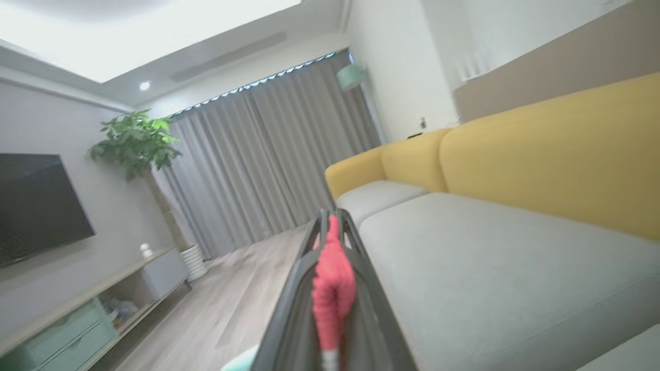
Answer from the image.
**Question:** Is the point at (246,252) nearer than 2 m to the camera or not? Return a boolean.
**Answer:** false

**Question:** Is the point at (278,103) nearer than 1.8 m to the camera or not? Return a boolean.
**Answer:** false

**Question:** Is the point at (533,146) nearer than 2 m to the camera or not? Return a boolean.
**Answer:** true

**Question:** Is the point at (351,41) nearer than 7 m to the camera or not? Return a boolean.
**Answer:** true

**Question:** Is the point at (498,279) nearer than 0.4 m to the camera or not? Return a boolean.
**Answer:** false

**Question:** Is the point at (492,96) nearer than 2 m to the camera or not? Return a boolean.
**Answer:** true

